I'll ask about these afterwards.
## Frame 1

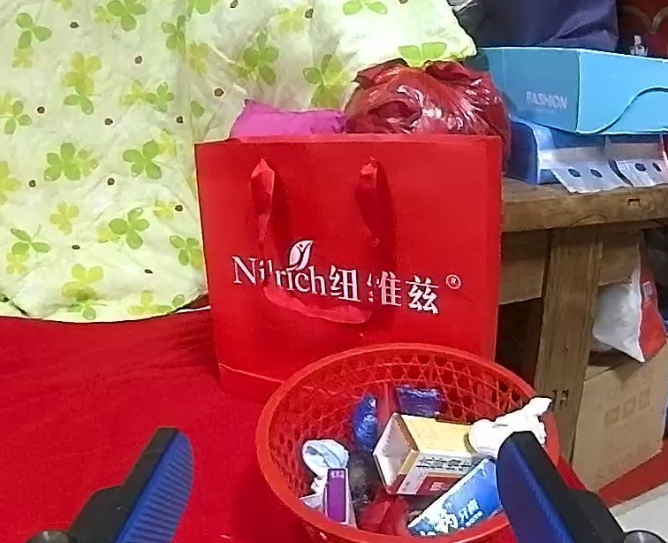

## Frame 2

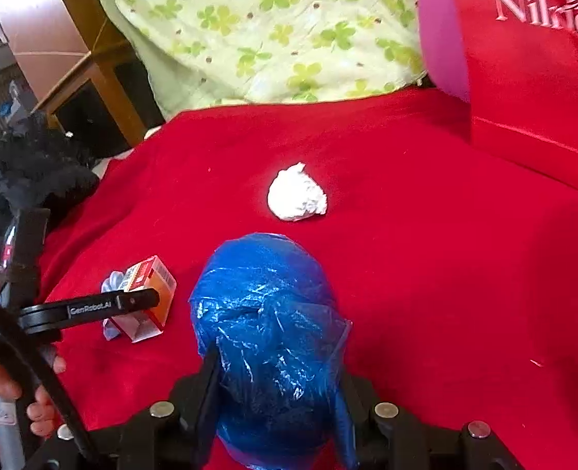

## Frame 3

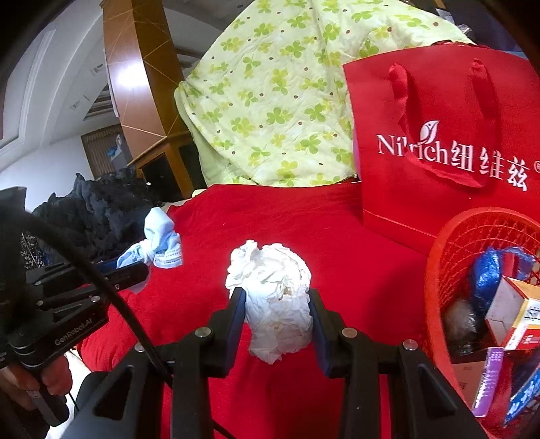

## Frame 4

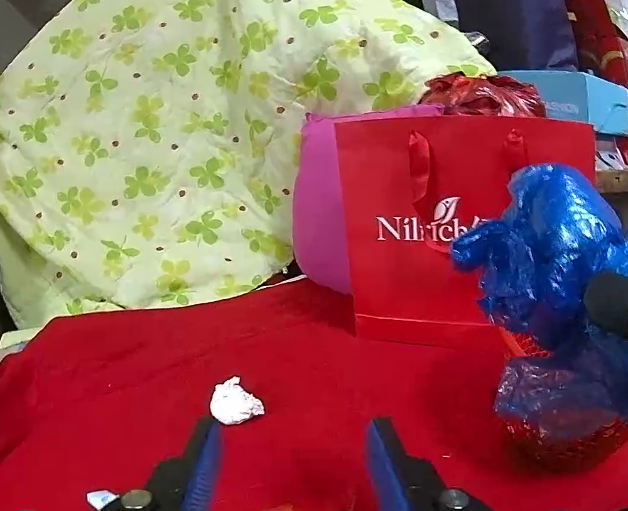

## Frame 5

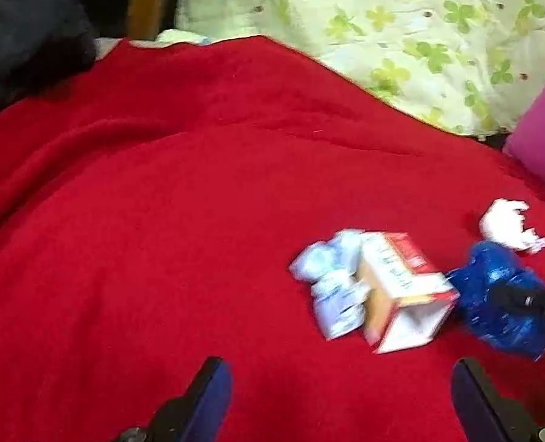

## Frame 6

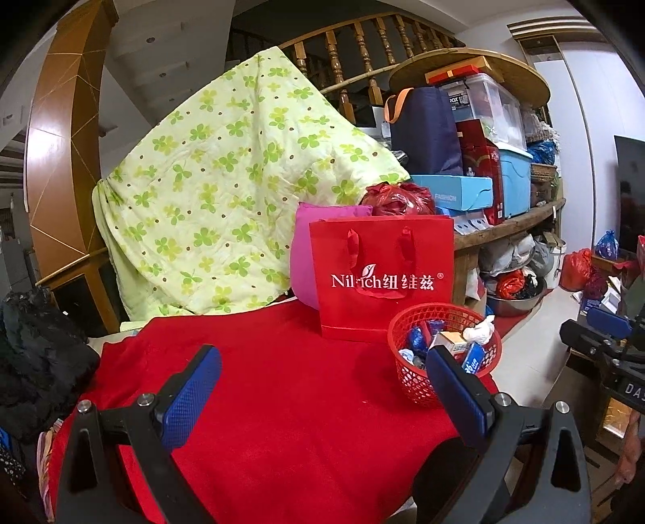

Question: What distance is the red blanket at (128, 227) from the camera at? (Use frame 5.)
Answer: 29.8 cm.

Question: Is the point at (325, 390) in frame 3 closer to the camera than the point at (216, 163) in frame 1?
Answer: Yes.

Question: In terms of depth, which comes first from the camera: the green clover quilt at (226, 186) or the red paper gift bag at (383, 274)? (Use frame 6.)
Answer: The red paper gift bag.

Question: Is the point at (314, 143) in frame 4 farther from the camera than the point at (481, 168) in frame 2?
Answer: Yes.

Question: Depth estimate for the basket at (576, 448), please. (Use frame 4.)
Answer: 27.5 cm.

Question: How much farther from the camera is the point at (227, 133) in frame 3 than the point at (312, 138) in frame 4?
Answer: 20.0 cm.

